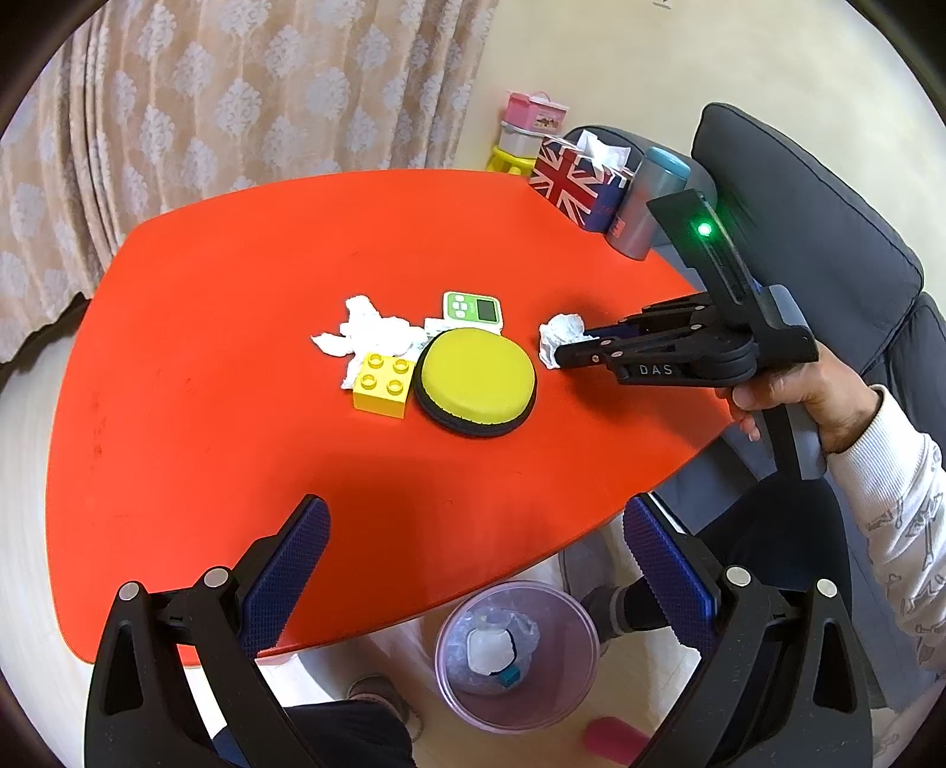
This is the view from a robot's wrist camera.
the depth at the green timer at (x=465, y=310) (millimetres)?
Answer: ~281 mm.
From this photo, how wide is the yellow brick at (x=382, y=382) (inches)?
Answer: ~1.2 in.
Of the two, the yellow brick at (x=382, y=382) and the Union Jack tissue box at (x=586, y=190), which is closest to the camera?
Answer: The yellow brick.
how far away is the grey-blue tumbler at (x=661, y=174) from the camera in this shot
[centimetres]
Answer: ~34.4 cm.
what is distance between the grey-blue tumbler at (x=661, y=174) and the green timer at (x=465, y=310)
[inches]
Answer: ~12.7 in.
